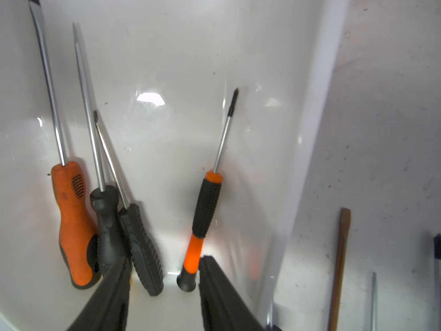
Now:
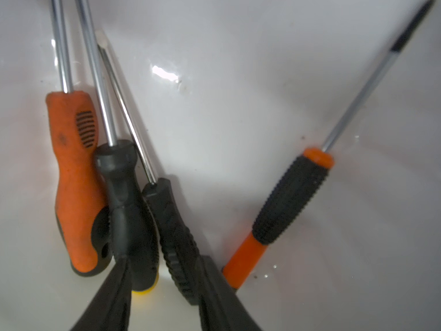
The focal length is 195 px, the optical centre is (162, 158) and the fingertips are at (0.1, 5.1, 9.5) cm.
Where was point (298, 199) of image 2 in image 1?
[210, 205]
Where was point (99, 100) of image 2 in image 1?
[85, 164]
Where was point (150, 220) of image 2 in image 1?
[129, 238]
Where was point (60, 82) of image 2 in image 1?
[59, 159]
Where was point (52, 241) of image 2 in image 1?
[56, 267]
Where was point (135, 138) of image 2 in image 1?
[116, 181]
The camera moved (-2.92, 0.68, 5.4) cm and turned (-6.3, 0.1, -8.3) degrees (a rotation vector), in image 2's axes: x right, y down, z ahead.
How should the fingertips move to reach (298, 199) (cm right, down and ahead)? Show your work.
In image 1: (210, 205)
Lens distortion: small
With the camera's turn undone = (210, 205) rotated by (6.3, -0.1, 8.3) degrees = (203, 189)
Parallax in x = 203 - 298 = -95 px
Pixels from centre = 203 - 162 = 41 px
Depth = (focal length × move right - pixels from centre × move ahead) / parallax = (195 × (-2.92) - 41 × 5.4) / (-95) = (-569.4 - 221.4) / (-95) = -790.8 / (-95) = 8.3 cm
Right of the camera = (x - centre x) × depth / focal length = (298 - 162) × 8.3 / 195 = 5.8 cm
Down from the camera = (y - centre y) × depth / focal length = (199 - 158) × 8.3 / 195 = 1.7 cm
Offset = (right, down, depth) - fingertips = (5.8, 1.7, 8.3) - (0.1, 5.1, 9.5) = (5.7, -3.4, -1.2) cm
If I closed now, would that point be between the fingertips? no
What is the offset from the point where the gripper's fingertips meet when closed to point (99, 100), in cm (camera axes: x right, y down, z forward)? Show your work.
In image 1: (85, 164)
Lens distortion: small, but non-square pixels can throw off triangulation
Depth ≈ 9.1 cm
Right of the camera ≈ -3.0 cm
Down from the camera ≈ -2.5 cm
Offset = (right, down, depth) - fingertips = (-3.0, -2.5, 9.1) - (0.1, 5.1, 9.5) = (-3.1, -7.6, -0.4) cm
If I closed now, would that point be between the fingertips? no
